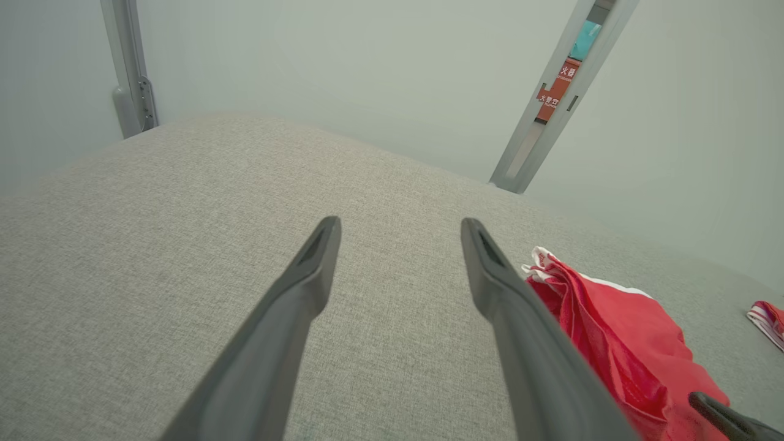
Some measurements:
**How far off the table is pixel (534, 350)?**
around 6.1 inches

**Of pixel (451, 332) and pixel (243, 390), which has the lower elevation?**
pixel (451, 332)

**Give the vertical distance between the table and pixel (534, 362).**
around 6.1 inches

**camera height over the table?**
around 8.3 inches

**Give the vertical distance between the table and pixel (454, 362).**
around 0.0 inches

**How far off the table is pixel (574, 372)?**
around 6.3 inches

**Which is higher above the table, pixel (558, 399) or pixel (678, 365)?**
pixel (558, 399)

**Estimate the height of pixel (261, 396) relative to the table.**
around 5.7 inches

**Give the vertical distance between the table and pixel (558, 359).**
around 6.2 inches

